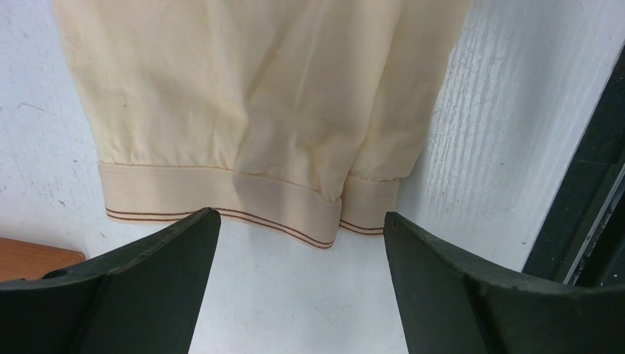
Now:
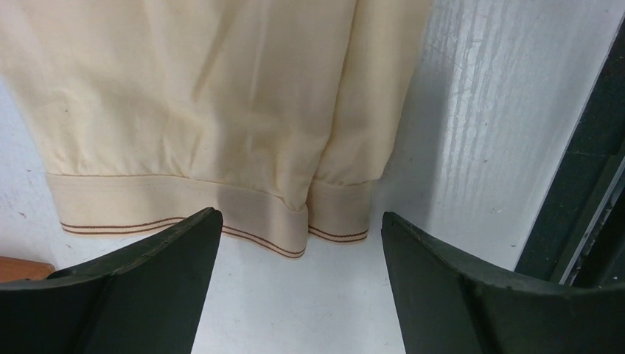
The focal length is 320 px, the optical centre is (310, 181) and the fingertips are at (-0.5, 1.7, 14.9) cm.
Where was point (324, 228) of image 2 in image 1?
[354, 221]
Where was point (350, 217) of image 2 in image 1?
[379, 211]
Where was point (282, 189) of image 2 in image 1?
[320, 183]
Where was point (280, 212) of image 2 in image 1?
[315, 205]
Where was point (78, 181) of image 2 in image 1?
[129, 169]
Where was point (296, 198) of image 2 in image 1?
[333, 191]
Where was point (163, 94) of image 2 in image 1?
[216, 94]
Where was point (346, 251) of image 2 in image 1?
[372, 243]
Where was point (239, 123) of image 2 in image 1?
[285, 122]
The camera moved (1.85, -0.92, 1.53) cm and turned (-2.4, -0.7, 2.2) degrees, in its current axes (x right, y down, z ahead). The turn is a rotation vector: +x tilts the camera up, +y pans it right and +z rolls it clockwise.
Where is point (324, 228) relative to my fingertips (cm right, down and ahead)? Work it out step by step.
Same point in image 1: (354, 221)
Lens distortion: small
Corrected for the turn = (354, 221) rotated by (2.4, 0.7, -2.2) degrees = (359, 206)
Disparity in x = 359 - 324 = 35 px
Pixels from centre = 359 - 310 = 49 px
Depth = (focal length · move right - pixels from centre · move ahead) / disparity = (320 · 1.85 - 49 · 1.53) / 35 = (592 - 74.97) / 35 = 517.03 / 35 = 14.8 cm
Right of the camera = (x - centre x) · depth / focal length = (324 - 310) · 14.8 / 320 = 0.6 cm
Down from the camera = (y - centre y) · depth / focal length = (228 - 181) · 14.8 / 320 = 2.2 cm
From the fingertips = (right, down, depth) - fingertips = (0.6, 2.2, 14.8) - (-0.5, 1.7, 14.9) = (1.1, 0.5, -0.1) cm
Would the fingertips close on that exact spot? yes
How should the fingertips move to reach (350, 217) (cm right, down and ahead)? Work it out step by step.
Same point in image 1: (379, 211)
Lens distortion: small
Corrected for the turn = (379, 211) rotated by (2.4, 0.7, -2.2) degrees = (384, 195)
Disparity in x = 384 - 350 = 34 px
Pixels from centre = 384 - 310 = 74 px
Depth = (focal length · move right - pixels from centre · move ahead) / disparity = (320 · 1.85 - 74 · 1.53) / 34 = (592 - 113.22) / 34 = 478.78 / 34 = 14.1 cm
Right of the camera = (x - centre x) · depth / focal length = (350 - 310) · 14.1 / 320 = 1.8 cm
Down from the camera = (y - centre y) · depth / focal length = (217 - 181) · 14.1 / 320 = 1.6 cm
From the fingertips = (right, down, depth) - fingertips = (1.8, 1.6, 14.1) - (-0.5, 1.7, 14.9) = (2.3, -0.1, -0.8) cm
Would the fingertips close on that exact spot? maybe
